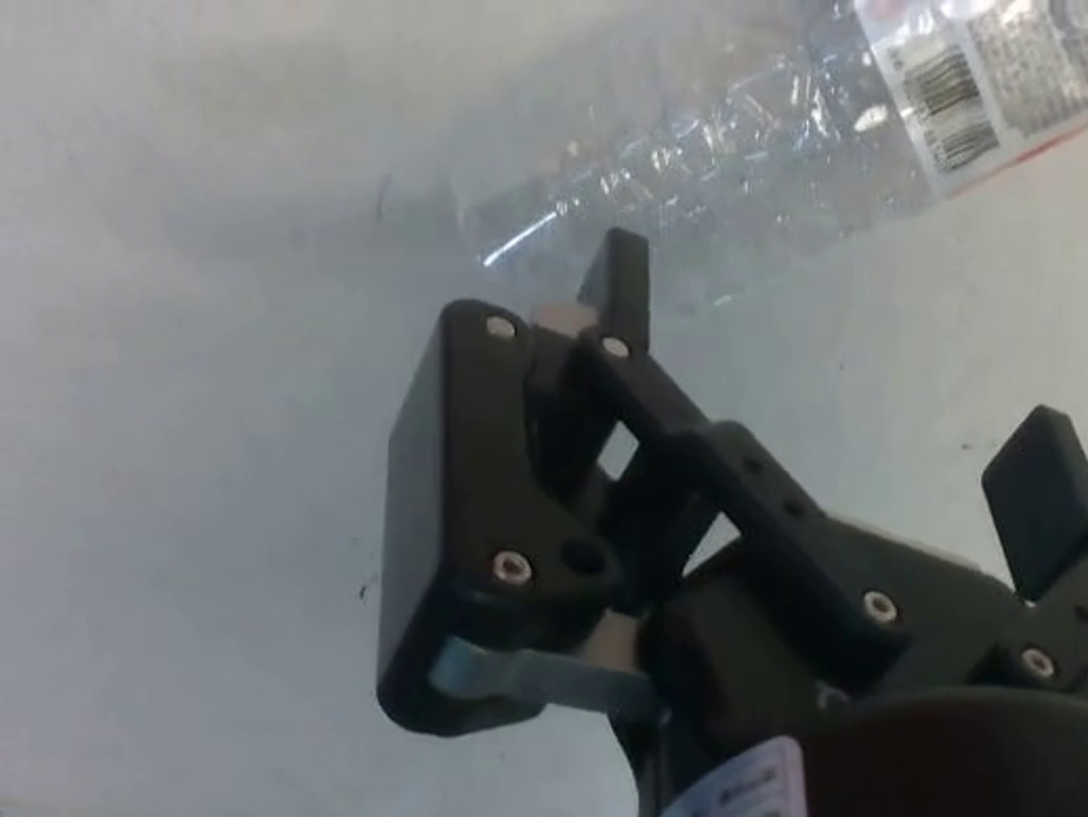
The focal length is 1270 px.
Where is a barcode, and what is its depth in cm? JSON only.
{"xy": [946, 95], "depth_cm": 27.5}
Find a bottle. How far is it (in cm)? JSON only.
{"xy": [740, 131], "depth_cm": 28.3}
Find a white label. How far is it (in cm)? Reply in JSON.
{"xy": [992, 78], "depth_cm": 27.2}
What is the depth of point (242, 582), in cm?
47.6
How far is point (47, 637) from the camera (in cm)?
49.6
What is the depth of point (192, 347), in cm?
39.5
